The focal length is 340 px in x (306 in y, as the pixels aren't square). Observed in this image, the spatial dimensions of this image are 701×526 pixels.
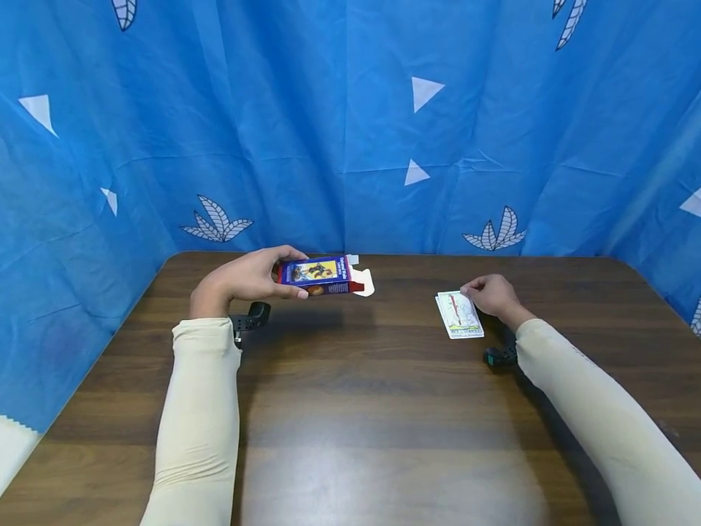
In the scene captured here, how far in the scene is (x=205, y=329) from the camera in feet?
1.25

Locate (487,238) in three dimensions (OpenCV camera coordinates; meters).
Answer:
(0.290, -0.057, 0.703)

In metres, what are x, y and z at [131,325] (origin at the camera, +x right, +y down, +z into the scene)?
(-0.375, 0.120, 0.582)

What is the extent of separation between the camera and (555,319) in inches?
22.87

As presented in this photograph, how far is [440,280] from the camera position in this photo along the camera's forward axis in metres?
0.68

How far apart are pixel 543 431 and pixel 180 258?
739mm

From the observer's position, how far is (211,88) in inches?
19.91

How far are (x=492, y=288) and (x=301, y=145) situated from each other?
420 mm

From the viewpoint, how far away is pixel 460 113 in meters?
0.54

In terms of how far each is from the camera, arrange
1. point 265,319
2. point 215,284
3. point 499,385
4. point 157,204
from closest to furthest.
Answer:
point 215,284 → point 265,319 → point 499,385 → point 157,204

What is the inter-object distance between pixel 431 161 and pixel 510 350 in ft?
1.22

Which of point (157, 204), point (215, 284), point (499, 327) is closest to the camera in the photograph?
point (215, 284)

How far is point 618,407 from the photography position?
1.124 feet

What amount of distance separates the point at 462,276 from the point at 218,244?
0.53 metres

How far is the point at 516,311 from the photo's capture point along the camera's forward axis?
0.50 meters

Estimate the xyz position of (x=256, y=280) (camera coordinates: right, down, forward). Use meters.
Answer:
(-0.120, 0.025, 0.429)

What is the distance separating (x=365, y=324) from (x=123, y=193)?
47.8cm

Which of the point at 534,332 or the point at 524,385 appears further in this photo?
the point at 524,385

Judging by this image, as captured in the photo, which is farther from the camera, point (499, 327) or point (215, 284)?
point (499, 327)

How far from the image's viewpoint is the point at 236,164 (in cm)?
59.8

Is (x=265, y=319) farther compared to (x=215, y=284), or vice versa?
(x=265, y=319)

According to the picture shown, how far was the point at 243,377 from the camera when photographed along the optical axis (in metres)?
0.52

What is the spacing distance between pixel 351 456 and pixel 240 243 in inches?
19.84
